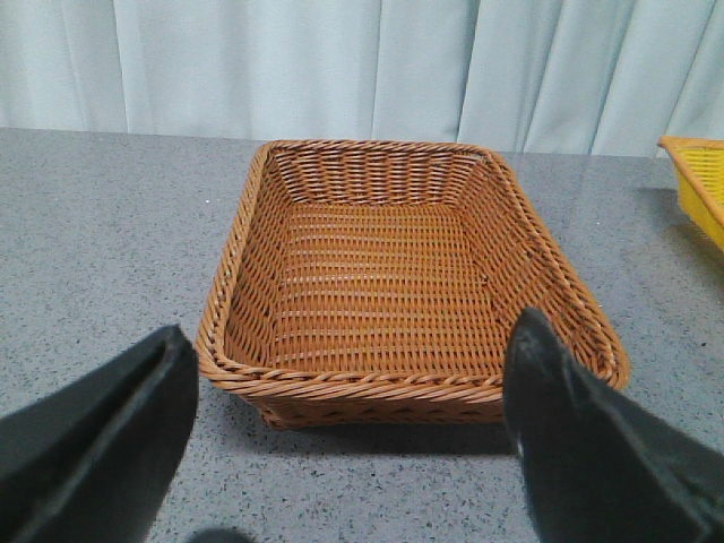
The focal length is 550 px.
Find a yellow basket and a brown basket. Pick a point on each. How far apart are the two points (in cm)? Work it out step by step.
Yellow basket: at (697, 157), depth ≈ 60.5 cm
Brown basket: at (382, 265), depth ≈ 47.8 cm
Gap across the image ≈ 36.2 cm
Depth gap = 60.5 - 47.8 = 12.7 cm
Distance = sqrt(gap across the image^2 + depth gap^2) = sqrt(36.2^2 + 12.7^2) = 38.4 cm
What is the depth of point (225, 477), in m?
0.31
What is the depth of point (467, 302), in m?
0.44
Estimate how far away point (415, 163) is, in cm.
56.4
